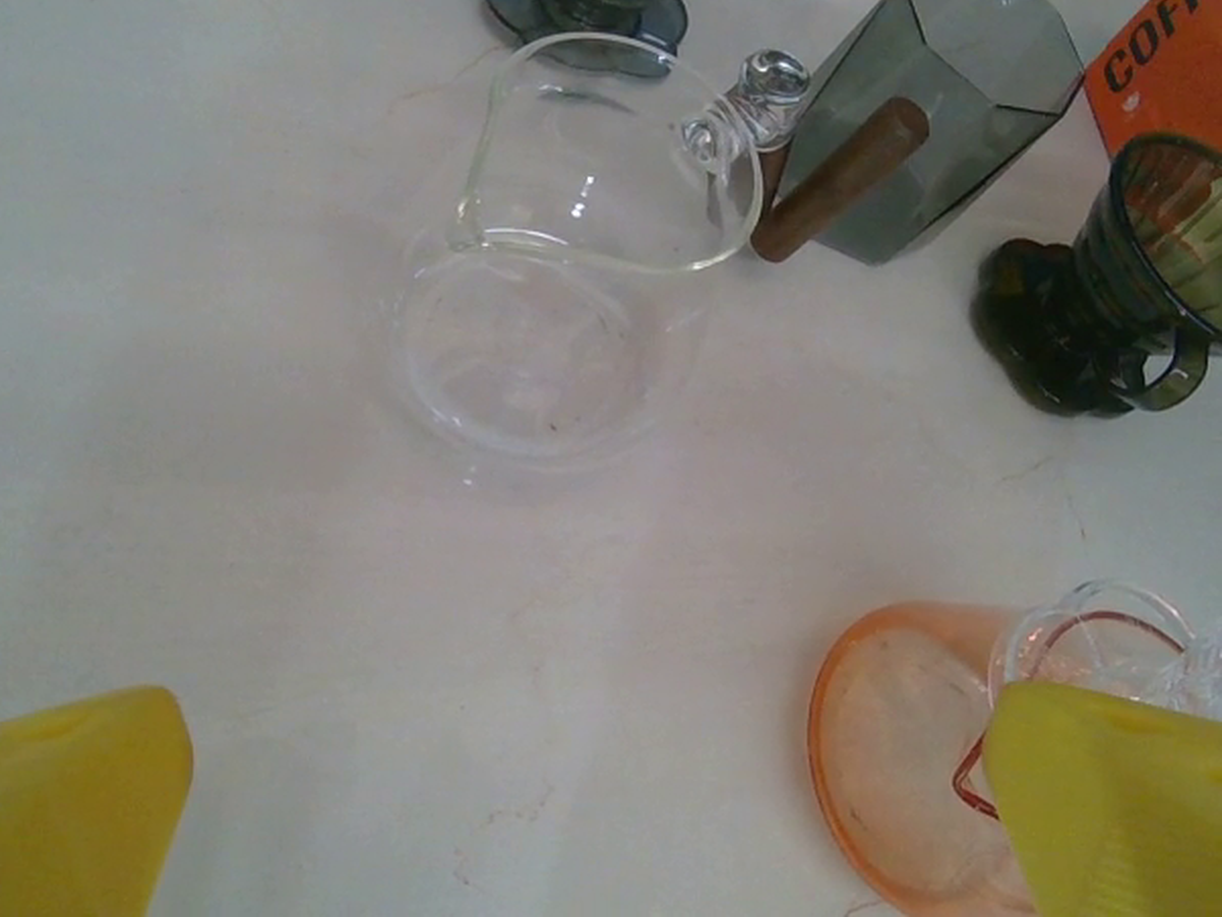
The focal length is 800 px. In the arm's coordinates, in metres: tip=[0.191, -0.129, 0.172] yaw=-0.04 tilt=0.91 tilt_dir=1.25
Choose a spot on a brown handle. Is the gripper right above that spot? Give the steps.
Brown handle: pixel (893, 133)
Spot straight below the gripper: (406, 755)
Offset right in the image: about 0.136 m
Offset up in the image: about 0.191 m
Image right, in the arm's axes = (cos(yaw), sin(yaw)) = (cos(-0.04), sin(-0.04)) = (0.999, -0.040)
Image up, in the arm's axes = (-sin(yaw), cos(yaw)) = (0.040, 0.999)
Move = offset right * image right + offset up * image up = 0.136 * (0.999, -0.040) + 0.191 * (0.040, 0.999) = (0.144, 0.185) m
Target = tip + move = (0.191, -0.129) + (0.144, 0.185) = (0.335, 0.056) m
Length of the move = sqrt(0.144^2 + 0.185^2) = 0.234 m
Lined up (within 0.02 m)? 0.234 >= 0.02, so no
